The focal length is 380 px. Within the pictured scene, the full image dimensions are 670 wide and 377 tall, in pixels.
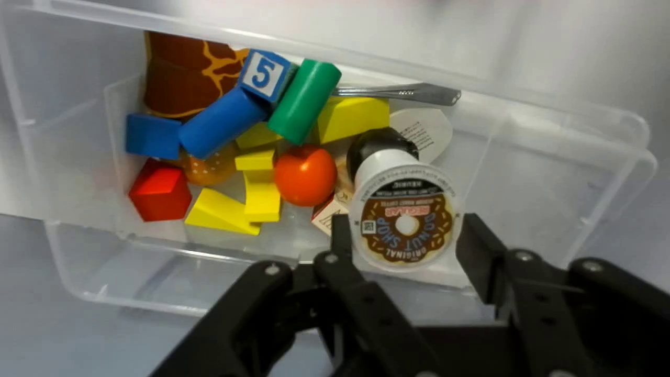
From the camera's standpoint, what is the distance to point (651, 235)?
0.39 m

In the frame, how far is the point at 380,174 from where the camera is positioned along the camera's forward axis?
166 mm

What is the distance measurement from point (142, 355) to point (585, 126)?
418mm

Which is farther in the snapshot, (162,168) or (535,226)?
(535,226)

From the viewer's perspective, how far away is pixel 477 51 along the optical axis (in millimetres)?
293

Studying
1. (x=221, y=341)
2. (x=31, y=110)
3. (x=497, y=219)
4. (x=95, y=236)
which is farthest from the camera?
(x=497, y=219)

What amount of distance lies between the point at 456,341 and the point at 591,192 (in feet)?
1.11

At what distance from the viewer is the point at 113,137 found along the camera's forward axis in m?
0.27

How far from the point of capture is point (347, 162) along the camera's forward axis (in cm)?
30.9

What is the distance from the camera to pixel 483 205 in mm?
361

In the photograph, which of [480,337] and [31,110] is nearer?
[480,337]

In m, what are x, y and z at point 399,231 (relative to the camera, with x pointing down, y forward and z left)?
(0.018, 0.170, -0.027)

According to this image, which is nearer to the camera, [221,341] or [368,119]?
[221,341]

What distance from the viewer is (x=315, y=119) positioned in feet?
0.88

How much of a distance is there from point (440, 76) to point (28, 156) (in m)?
0.23

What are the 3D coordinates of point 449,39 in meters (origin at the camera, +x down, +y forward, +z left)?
(-0.114, 0.289, -0.084)

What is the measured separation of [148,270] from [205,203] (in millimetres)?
71

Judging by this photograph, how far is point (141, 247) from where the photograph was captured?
335 mm

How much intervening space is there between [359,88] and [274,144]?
8.3 cm

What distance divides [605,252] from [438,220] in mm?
327

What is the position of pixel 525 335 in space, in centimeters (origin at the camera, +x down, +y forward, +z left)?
(3.1, 8.3, -4.0)

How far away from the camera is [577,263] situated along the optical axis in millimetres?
119

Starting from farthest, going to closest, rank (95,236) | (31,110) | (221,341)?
(95,236) → (31,110) → (221,341)
